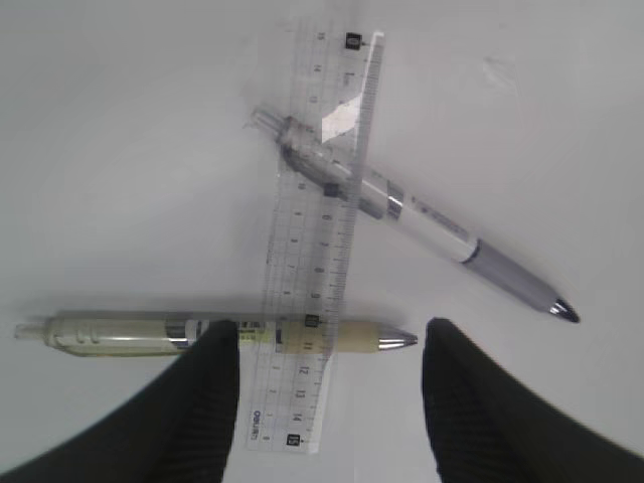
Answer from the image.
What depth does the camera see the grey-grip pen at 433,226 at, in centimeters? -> 18.0 centimeters or so.
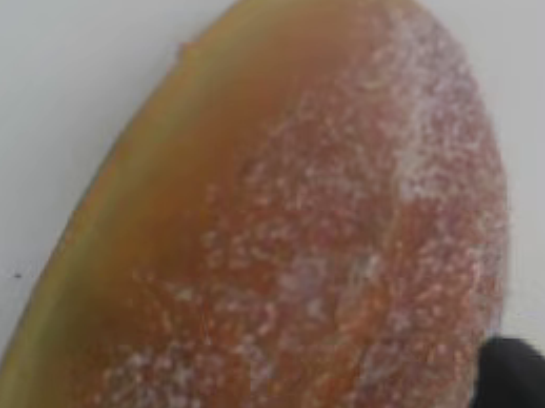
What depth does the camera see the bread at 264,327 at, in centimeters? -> 13.8 centimeters or so.
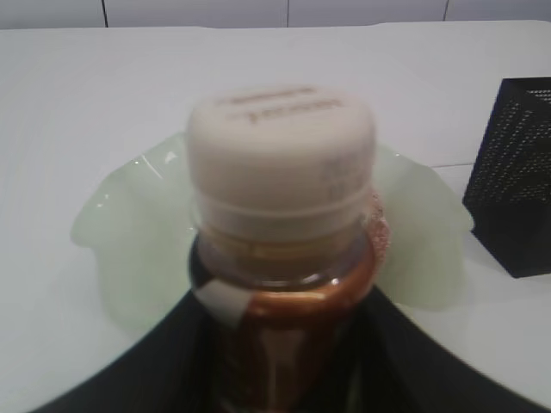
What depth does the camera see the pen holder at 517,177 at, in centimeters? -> 26.5 centimeters or so.
